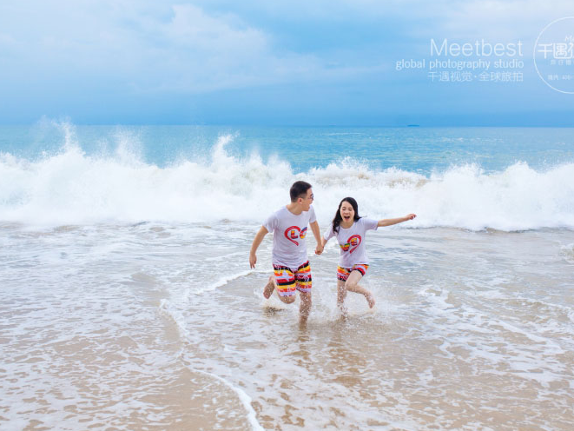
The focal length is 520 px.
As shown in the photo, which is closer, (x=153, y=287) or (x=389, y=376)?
(x=389, y=376)

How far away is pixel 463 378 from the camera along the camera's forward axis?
14.2ft

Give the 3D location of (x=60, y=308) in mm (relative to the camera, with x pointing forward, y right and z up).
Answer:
(6258, -2721, -1111)

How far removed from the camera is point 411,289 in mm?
7207

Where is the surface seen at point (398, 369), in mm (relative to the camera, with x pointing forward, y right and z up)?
(4511, 973, -1349)

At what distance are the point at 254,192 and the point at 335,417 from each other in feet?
47.9

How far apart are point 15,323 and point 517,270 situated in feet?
23.4

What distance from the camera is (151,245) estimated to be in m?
10.5

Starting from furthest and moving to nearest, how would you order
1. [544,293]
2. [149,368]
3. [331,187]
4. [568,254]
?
[331,187], [568,254], [544,293], [149,368]

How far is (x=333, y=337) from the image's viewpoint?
17.6 feet

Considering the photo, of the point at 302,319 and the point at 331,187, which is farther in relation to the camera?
the point at 331,187

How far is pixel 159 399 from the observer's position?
3.94m

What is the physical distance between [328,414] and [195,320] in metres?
2.58

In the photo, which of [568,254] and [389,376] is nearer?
[389,376]

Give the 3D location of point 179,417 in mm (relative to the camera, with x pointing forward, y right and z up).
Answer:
(3668, -762, -1429)

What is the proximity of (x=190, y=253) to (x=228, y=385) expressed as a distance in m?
5.72

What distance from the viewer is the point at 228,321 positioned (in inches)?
230

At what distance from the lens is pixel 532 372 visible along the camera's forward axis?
4424 mm

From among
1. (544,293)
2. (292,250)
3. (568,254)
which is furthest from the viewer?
(568,254)

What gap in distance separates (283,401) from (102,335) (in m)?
2.33

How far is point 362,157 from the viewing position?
39253mm

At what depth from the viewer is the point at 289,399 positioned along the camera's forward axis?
3969mm

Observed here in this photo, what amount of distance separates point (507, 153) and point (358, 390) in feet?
142
